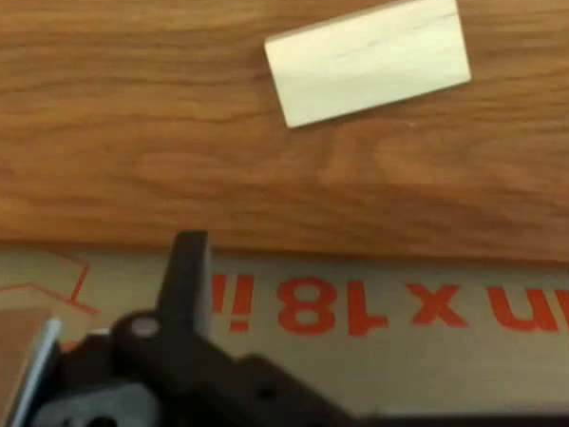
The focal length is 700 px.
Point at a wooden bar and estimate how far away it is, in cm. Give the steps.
Position in the image: (369, 58)
Edge pixels: (275, 85), (462, 33)
Span in the image = √((462 - 275)² + (85 - 33)²) = 194 px
Real span ≈ 6.3 cm
Depth = focal length · real span / span in the image = 700 · 6.3 / 194 = 22.7 cm
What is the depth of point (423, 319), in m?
0.24
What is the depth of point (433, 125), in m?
0.25
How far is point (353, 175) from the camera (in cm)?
25.7
